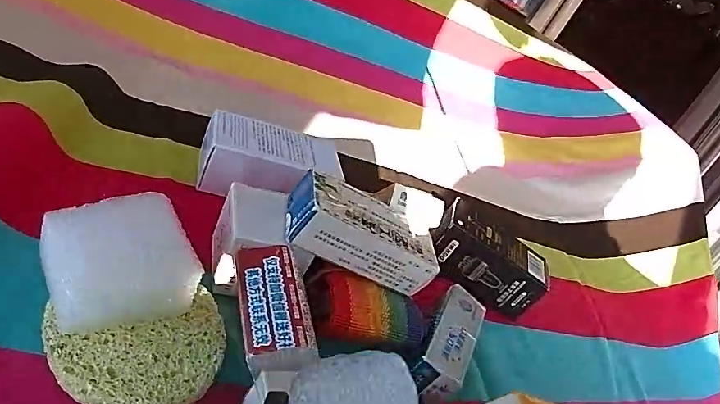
With the gripper at the image centre, which of its sides is more likely to bump the green round sponge near (131, 373), right or left? -> left
Turning the picture 90 degrees clockwise into portrait, which half would hold the green round sponge near (131, 373), the top or bottom? -> top
Should the camera pan right to bring the striped cloth near (26, 29) to the centre of the shot? -> no
